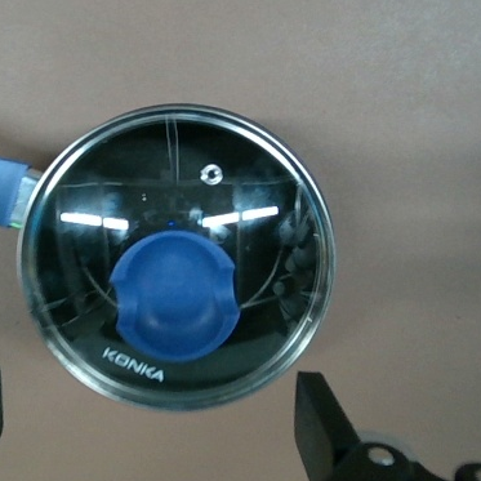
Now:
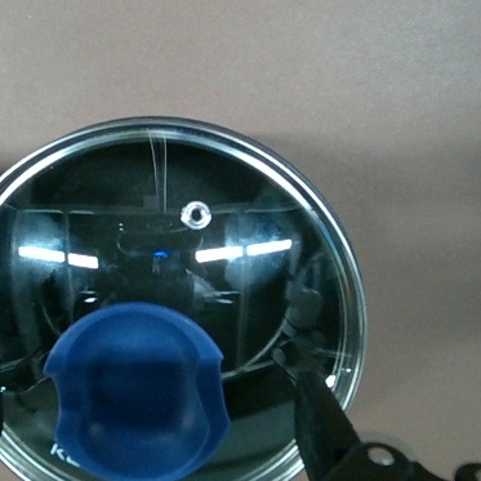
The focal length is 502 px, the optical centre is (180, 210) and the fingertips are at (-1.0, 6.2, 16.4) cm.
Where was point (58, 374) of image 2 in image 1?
[120, 280]
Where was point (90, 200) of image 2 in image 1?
[120, 174]
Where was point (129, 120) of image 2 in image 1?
[160, 106]
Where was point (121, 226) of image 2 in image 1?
[144, 195]
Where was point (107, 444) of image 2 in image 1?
[155, 331]
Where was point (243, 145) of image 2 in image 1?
[246, 125]
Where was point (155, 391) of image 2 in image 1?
[188, 292]
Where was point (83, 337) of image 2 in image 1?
[138, 254]
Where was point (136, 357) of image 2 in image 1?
[175, 268]
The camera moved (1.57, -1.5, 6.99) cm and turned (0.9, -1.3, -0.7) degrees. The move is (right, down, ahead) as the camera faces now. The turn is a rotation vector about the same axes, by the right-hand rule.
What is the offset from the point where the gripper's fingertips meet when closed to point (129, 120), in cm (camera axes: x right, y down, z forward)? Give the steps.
Same point in image 1: (160, 106)
Lens distortion: small
Corrected for the turn = (160, 106) rotated by (-0.9, 1.3, 0.7) degrees = (173, 114)
Disparity in x = 173 - 129 = 44 px
Pixels from centre = 173 - 180 = -7 px
Depth = (focal length · move right - pixels from centre · move ahead) / disparity = (502 · 1.57 - (-7) · 6.99) / 44 = (788.14 - (-48.93)) / 44 = 837.07 / 44 = 19.0 cm
Right of the camera = (x - centre x) · depth / focal length = (129 - 180) · 19.0 / 502 = -1.9 cm
Down from the camera = (y - centre y) · depth / focal length = (120 - 210) · 19.0 / 502 = -3.4 cm
From the fingertips = (right, down, depth) - fingertips = (-1.9, -3.4, 19.0) - (-1.0, 6.2, 16.4) = (-0.9, -9.6, 2.6) cm
Would closing now pinch that exact spot? no
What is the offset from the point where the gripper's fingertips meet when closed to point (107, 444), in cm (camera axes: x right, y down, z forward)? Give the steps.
Same point in image 1: (155, 331)
Lens distortion: small
Corrected for the turn = (155, 331) rotated by (-0.9, 1.3, 0.7) degrees = (165, 339)
Disparity in y = 339 - 444 = -105 px
Pixels from centre = 339 - 210 = 129 px
Depth = (focal length · move down - pixels from centre · move ahead) / disparity = (502 · (-1.5) - 129 · 6.99) / (-105) = (-753 - 901.71) / (-105) = -1654.71 / (-105) = 15.8 cm
Right of the camera = (x - centre x) · depth / focal length = (107 - 180) · 15.8 / 502 = -2.3 cm
Down from the camera = (y - centre y) · depth / focal length = (444 - 210) · 15.8 / 502 = 7.4 cm
From the fingertips = (right, down, depth) - fingertips = (-2.3, 7.4, 15.8) - (-1.0, 6.2, 16.4) = (-1.3, 1.2, -0.6) cm
Would closing now pinch that exact spot? maybe
